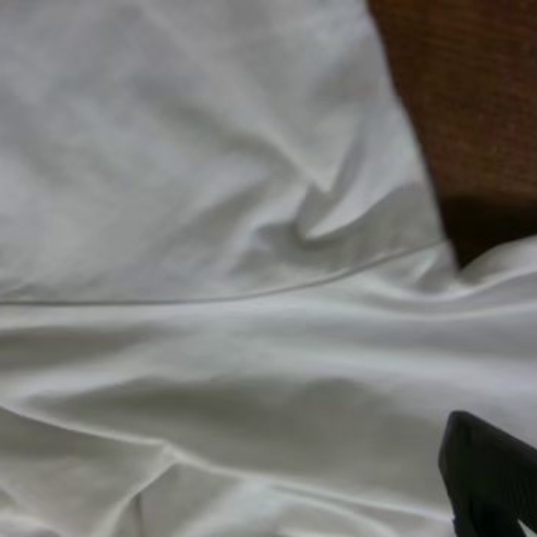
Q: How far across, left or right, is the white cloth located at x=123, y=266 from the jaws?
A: Left by 3.2 cm
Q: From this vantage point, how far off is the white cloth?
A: 17.9 cm
